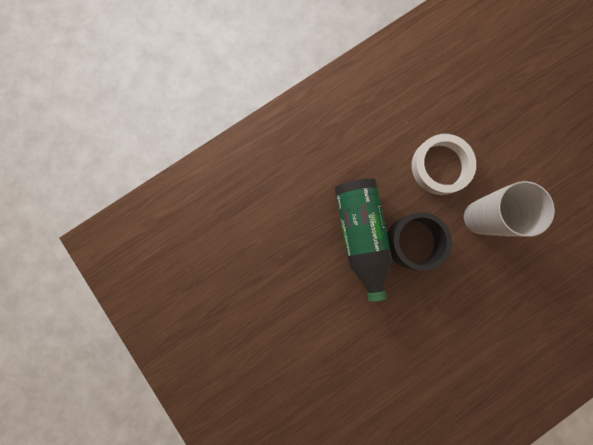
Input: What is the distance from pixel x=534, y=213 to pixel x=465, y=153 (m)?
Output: 0.143
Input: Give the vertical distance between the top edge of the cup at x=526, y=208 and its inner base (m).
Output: 0.112
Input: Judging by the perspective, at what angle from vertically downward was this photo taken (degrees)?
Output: 5
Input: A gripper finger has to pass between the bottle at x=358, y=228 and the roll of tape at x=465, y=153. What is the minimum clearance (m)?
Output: 0.078
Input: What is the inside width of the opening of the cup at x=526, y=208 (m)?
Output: 0.074
